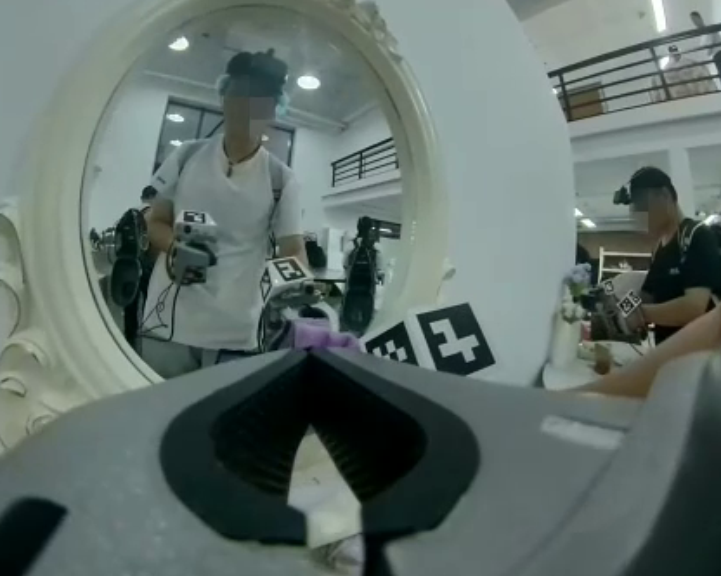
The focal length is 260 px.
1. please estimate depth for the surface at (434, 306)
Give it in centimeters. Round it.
20 centimeters.
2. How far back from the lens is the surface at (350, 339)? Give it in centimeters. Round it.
34 centimeters.
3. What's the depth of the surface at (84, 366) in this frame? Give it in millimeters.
173 millimeters.
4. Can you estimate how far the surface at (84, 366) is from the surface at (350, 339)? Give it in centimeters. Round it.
30 centimeters.
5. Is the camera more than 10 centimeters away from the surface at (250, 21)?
Yes.
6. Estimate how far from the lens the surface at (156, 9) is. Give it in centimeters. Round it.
12 centimeters.
